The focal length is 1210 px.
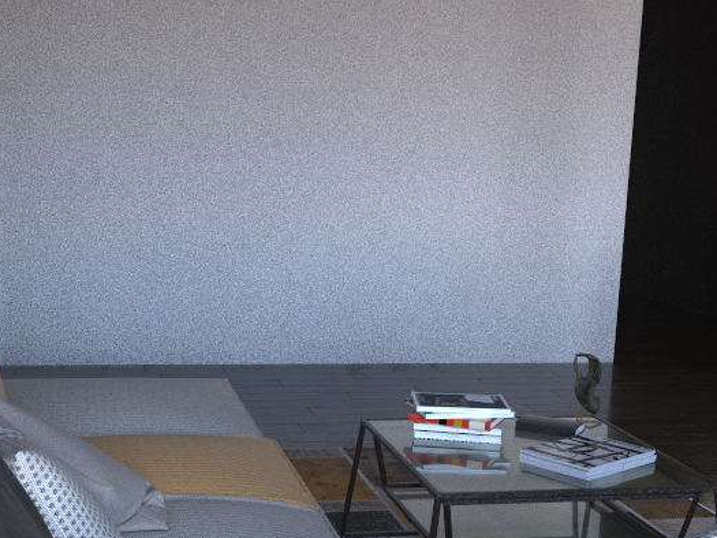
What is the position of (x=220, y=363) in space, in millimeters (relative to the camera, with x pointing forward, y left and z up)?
(6407, 735, -505)

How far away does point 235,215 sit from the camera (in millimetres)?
6328

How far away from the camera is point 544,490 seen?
9.66ft

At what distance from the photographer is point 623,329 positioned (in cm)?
814

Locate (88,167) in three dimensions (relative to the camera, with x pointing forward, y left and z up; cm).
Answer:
(612, 137, 51)

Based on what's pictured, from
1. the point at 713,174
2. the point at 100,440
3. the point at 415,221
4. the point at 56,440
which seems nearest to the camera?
the point at 56,440

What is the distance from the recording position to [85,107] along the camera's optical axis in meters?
6.09

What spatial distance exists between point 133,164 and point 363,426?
9.83ft

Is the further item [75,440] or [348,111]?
[348,111]

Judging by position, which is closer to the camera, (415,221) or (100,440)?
(100,440)

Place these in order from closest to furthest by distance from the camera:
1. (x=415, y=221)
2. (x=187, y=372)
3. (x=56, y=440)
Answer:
(x=56, y=440) < (x=187, y=372) < (x=415, y=221)

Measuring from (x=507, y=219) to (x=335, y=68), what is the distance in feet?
4.10

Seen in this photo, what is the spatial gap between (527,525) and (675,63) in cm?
680

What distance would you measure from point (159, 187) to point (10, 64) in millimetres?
935

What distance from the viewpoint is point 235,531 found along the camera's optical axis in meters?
2.51

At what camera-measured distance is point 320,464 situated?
4528mm

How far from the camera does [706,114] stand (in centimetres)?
898

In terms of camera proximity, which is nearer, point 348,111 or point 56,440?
point 56,440

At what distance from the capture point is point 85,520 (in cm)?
205

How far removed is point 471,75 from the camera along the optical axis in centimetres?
654

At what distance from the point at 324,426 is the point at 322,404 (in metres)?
0.41

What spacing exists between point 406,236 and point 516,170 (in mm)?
711

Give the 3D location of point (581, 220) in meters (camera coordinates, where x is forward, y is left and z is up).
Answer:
(6.79, -1.23, 0.26)
